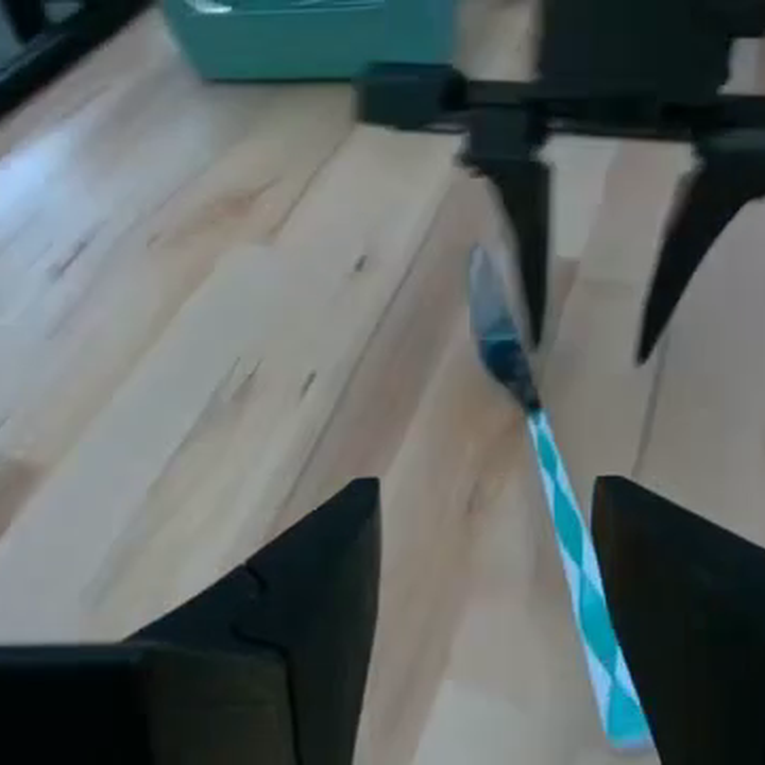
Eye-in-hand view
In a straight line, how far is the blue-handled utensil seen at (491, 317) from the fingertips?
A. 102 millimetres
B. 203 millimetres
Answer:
B. 203 millimetres
